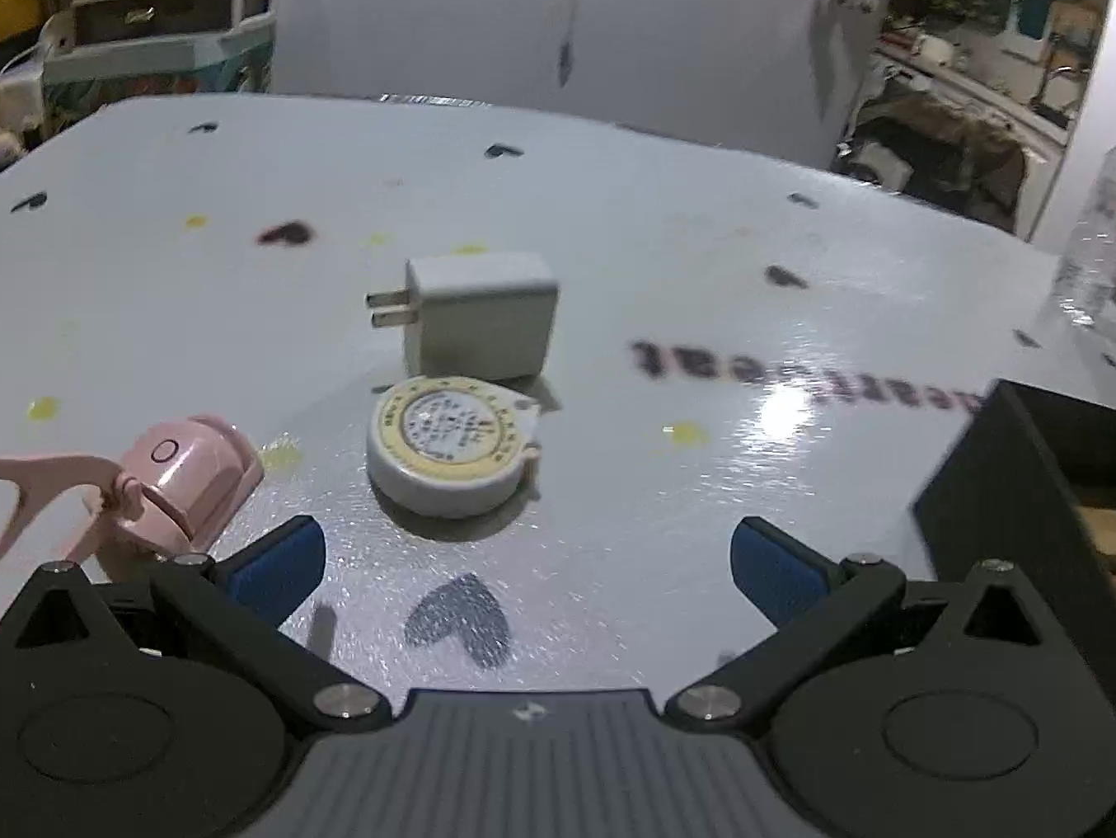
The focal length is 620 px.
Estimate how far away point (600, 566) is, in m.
0.18
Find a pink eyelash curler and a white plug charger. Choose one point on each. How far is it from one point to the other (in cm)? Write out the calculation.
Pink eyelash curler: pixel (178, 475), depth ≈ 15.8 cm
White plug charger: pixel (477, 317), depth ≈ 21.5 cm
Difference across the image ≈ 9.8 cm
Depth difference = 21.5 − 15.8 = 5.7 cm
Distance = √(difference across the image² + depth difference²) = √(9.8² + 5.7²) = 11.3 cm
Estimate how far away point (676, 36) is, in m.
0.97
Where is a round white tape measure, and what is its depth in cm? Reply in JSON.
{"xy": [451, 447], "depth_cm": 18.8}
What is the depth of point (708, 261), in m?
0.35
